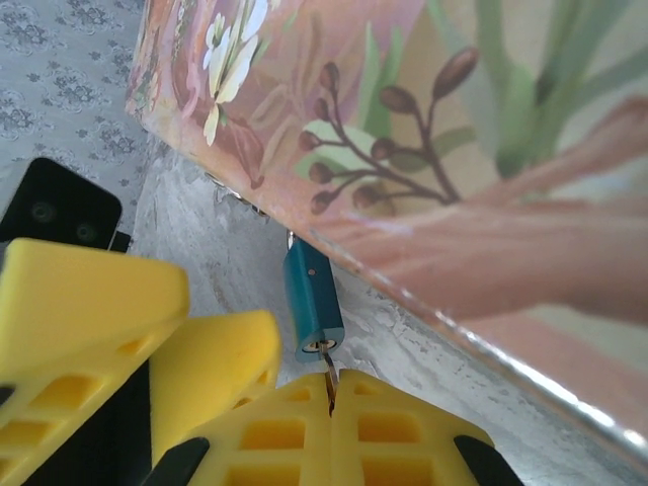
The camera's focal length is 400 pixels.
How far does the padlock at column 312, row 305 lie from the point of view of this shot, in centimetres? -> ~8.7 cm
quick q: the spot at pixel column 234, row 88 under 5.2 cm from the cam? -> no
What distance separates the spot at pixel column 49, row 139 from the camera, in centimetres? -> ~54.7 cm
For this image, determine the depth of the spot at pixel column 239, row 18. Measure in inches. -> ~3.2 in
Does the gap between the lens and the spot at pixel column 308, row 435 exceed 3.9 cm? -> yes
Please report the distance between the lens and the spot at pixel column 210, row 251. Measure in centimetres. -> ~30.9 cm
